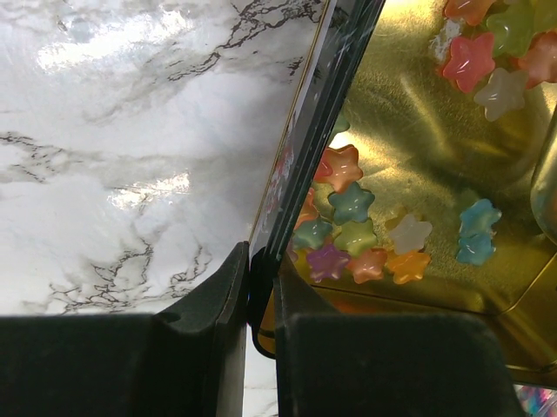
**Question:** Sideways distance, fingertips to the shallow gold tin tray at (x=432, y=154), in millimetres?
**Answer:** 73 mm to the right.

**Question:** Question for the scene: gripper goes 80 mm ahead in its facing direction — is the shallow gold tin tray at (x=432, y=154) still beyond it? (Y/N)
**Answer:** N.

